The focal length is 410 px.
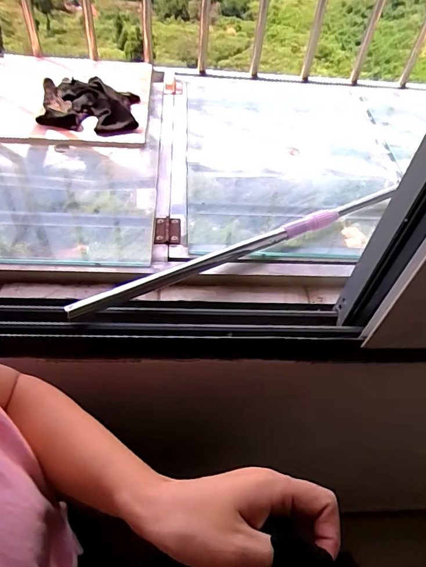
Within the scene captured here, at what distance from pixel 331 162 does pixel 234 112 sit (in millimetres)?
207

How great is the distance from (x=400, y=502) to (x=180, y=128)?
112.8 cm

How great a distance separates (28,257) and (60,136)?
10.59 inches

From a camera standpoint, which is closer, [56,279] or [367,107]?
[56,279]

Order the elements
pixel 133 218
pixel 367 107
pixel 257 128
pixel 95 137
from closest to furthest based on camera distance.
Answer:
pixel 133 218
pixel 95 137
pixel 257 128
pixel 367 107

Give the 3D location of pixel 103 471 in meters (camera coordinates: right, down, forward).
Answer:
(-0.075, 0.127, 0.280)

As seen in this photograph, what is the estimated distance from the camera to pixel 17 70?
844 mm

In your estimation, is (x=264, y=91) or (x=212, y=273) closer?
(x=212, y=273)

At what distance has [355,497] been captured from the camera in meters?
1.132

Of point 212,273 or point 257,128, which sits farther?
point 257,128

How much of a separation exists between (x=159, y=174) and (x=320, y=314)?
346 mm

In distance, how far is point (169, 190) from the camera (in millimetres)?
638

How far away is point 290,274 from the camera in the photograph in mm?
562

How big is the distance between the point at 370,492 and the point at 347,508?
7.9 centimetres

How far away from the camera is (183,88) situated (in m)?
0.855

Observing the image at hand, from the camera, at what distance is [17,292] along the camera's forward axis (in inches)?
20.70

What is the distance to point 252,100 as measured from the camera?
0.834 metres

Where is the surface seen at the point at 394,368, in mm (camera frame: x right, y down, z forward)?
(376, 176, 856)

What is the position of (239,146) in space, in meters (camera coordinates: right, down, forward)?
(0.048, -0.244, 0.733)

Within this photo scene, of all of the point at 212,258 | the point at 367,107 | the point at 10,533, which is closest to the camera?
the point at 10,533

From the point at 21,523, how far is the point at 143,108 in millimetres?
698

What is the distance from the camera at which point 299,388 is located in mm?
905

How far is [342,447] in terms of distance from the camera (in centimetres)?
105.4
